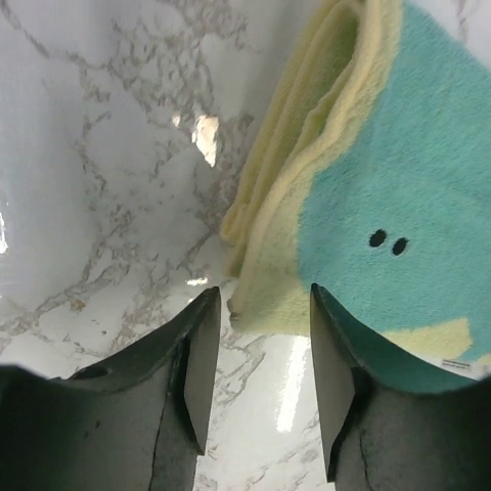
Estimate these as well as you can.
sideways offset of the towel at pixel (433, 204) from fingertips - 6.9 centimetres right.
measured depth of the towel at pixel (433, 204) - 16.4 centimetres.
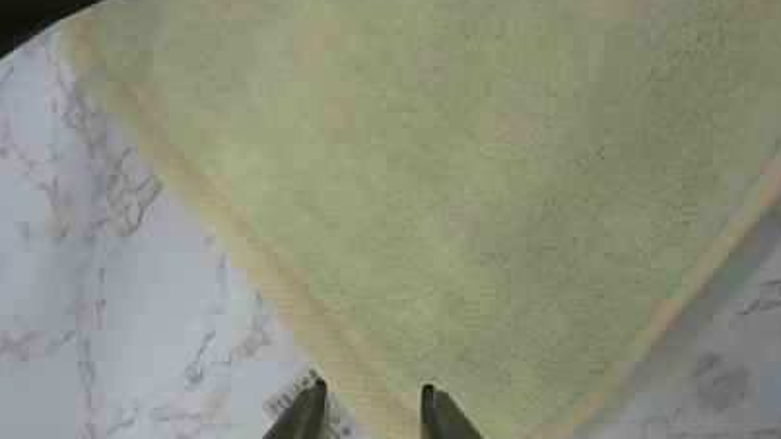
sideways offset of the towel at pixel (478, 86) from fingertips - 2.8 centimetres right.
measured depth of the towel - 20.6 centimetres.
